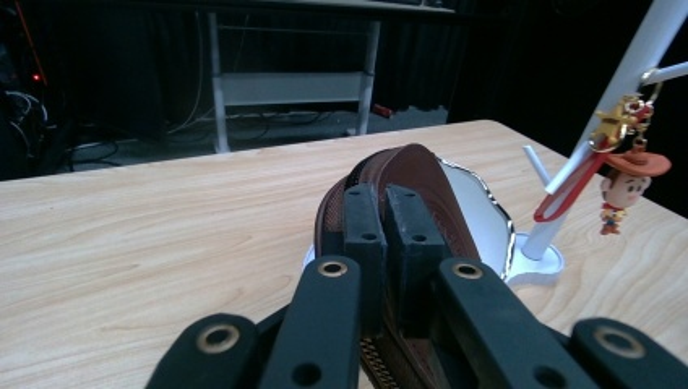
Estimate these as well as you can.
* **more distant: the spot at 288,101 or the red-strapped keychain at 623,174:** spot at 288,101
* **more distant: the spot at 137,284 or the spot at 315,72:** spot at 315,72
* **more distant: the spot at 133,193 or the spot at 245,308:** spot at 133,193
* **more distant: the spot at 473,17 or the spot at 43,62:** spot at 43,62
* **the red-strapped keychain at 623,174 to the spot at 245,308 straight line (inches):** 12.1
